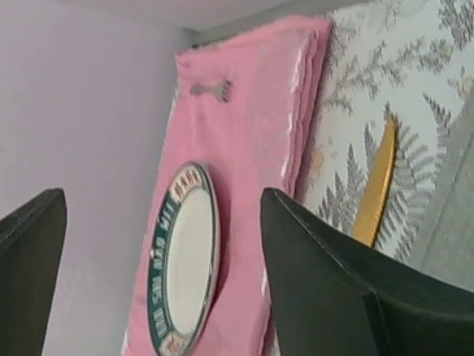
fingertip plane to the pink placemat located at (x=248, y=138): 20 cm
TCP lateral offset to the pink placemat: Right by 7 cm
